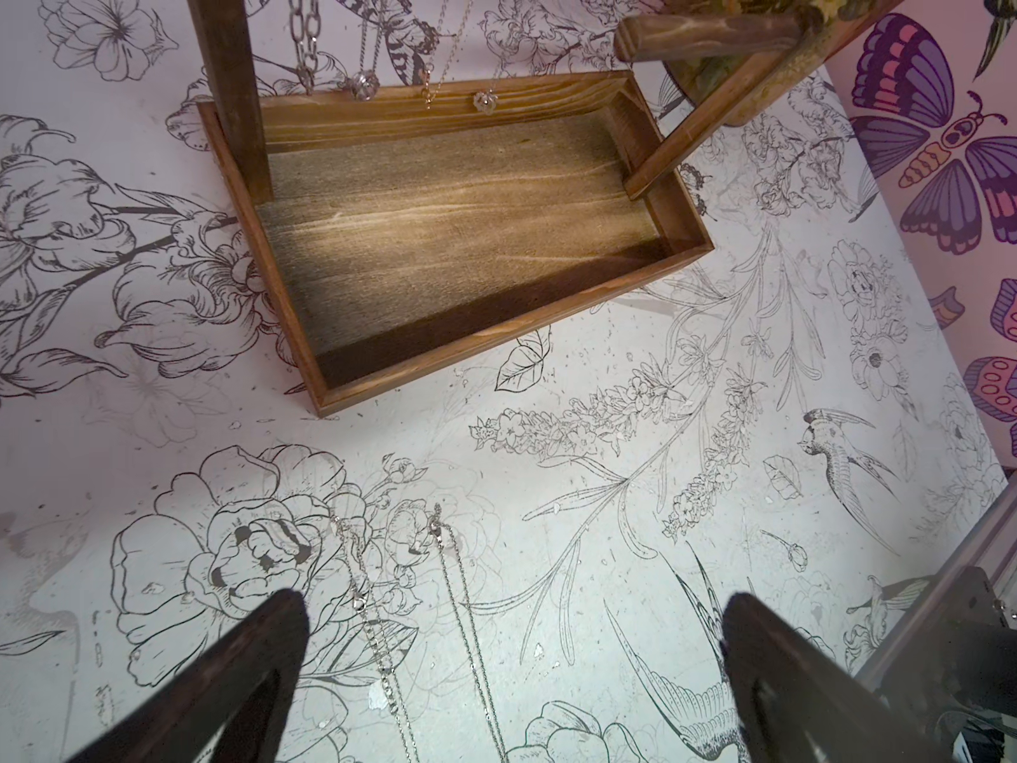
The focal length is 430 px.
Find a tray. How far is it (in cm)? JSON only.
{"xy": [449, 226], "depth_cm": 28.3}
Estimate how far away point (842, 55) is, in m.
0.589
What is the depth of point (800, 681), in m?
0.075
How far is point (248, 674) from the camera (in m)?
0.072
